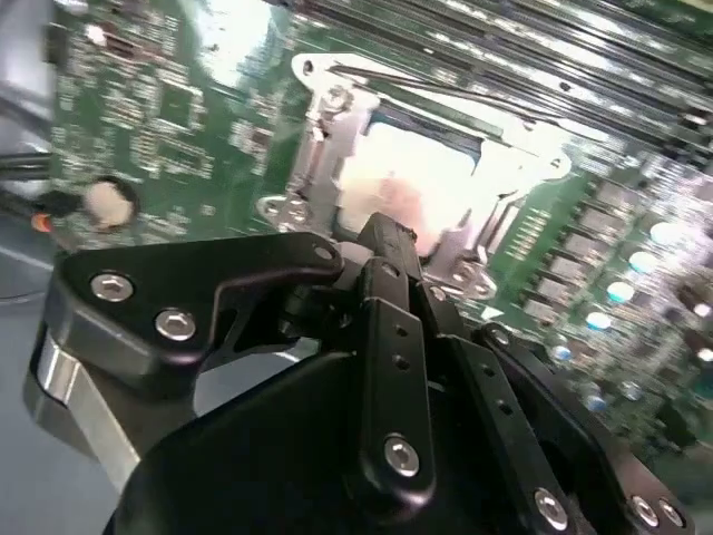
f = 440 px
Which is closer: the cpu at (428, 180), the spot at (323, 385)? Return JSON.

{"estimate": "spot at (323, 385)"}

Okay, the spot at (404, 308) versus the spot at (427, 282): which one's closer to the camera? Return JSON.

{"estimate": "spot at (404, 308)"}

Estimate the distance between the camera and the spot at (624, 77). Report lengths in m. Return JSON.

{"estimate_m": 0.142}

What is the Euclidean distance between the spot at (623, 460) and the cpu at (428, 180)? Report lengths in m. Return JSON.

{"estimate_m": 0.104}

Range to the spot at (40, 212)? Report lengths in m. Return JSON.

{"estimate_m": 0.179}

